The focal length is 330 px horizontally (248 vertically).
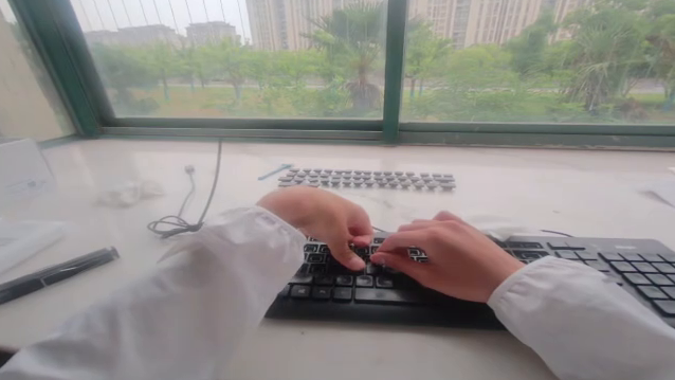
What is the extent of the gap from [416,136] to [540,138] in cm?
30.0

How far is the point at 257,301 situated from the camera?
0.803 feet

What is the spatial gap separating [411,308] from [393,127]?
64.4cm

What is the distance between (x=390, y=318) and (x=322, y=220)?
0.413 feet

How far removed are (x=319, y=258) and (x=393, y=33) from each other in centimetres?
65.6

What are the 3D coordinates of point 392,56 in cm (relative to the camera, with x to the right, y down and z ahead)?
(12.1, -38.5, 70.3)

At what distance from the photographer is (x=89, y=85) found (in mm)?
979

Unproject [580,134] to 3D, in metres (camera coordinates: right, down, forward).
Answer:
(0.587, -0.177, 0.777)

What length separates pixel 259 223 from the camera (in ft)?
0.822

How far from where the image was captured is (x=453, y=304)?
29.6 cm

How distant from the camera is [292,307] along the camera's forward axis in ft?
0.974

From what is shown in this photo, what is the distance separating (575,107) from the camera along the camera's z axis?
19.381 feet

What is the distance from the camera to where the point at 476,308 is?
0.293 m

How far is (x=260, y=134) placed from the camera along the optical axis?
40.01 inches

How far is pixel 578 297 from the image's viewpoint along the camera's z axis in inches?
8.53

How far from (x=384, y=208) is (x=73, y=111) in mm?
1096

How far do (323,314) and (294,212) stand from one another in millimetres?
124

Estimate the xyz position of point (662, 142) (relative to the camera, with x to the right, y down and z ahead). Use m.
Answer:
(0.778, -0.151, 0.766)
